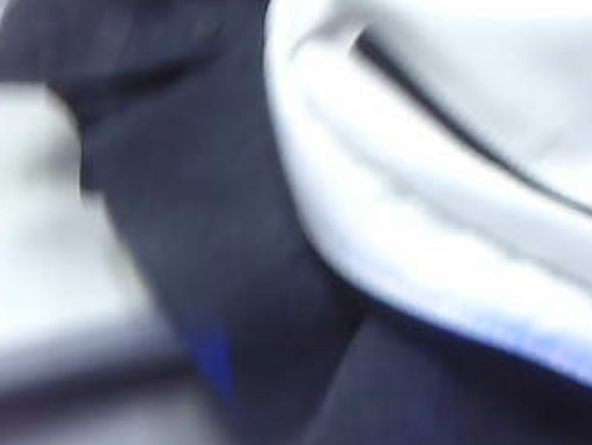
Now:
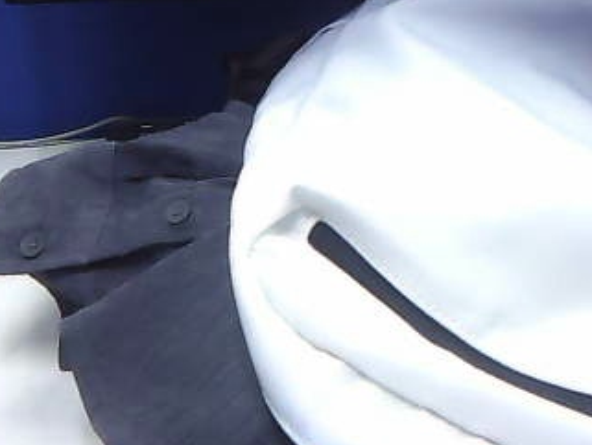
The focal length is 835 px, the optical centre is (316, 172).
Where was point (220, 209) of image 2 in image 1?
[252, 24]
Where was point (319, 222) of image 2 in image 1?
[367, 28]
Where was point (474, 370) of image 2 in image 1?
[527, 193]
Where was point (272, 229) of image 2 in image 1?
[315, 34]
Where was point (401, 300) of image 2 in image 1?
[451, 118]
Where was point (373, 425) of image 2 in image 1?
[419, 243]
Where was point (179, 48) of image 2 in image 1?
out of view
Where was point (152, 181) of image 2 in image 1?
out of view
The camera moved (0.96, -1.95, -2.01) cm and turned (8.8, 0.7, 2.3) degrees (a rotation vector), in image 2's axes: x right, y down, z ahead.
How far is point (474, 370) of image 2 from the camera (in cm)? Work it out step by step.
In image 1: (527, 193)
Lens distortion: small
Without the rotation = (527, 193) rotated by (-8.8, -0.7, -2.3) degrees = (523, 314)
Parallax in y = 314 - 370 = -56 px
Pixels from centre = 314 - 172 = 142 px
Depth = (focal length · move down - pixels from centre · move ahead) / parallax = (835 · (-1.95) - 142 · (-2.01)) / (-56) = (-1628.25 - (-285.42)) / (-56) = -1342.83 / (-56) = 24.0 cm
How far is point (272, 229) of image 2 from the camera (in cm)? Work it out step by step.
In image 1: (315, 34)
Lens distortion: small
Without the rotation = (315, 34) rotated by (-8.8, -0.7, -2.3) degrees = (302, 164)
Parallax in y = 164 - 229 = -65 px
Pixels from centre = 164 - 172 = -8 px
Depth = (focal length · move down - pixels from centre · move ahead) / parallax = (835 · (-1.95) - (-8) · (-2.01)) / (-65) = (-1628.25 - 16.08) / (-65) = -1644.33 / (-65) = 25.3 cm
